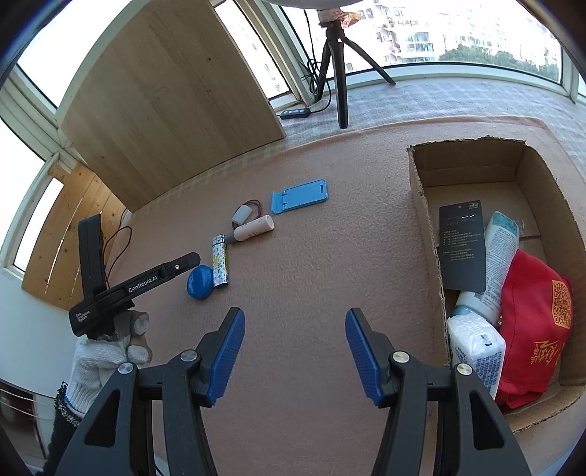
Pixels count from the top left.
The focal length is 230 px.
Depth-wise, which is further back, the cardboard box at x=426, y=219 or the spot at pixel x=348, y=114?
the spot at pixel x=348, y=114

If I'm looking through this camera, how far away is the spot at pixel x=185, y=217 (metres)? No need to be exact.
roughly 0.40 m

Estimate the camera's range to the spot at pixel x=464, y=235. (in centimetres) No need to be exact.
roughly 16 cm

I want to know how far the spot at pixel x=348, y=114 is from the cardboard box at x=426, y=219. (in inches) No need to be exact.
roughly 12 in

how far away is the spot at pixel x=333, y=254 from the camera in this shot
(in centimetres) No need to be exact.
roughly 24 cm

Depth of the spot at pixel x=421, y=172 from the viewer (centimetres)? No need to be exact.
roughly 21 cm

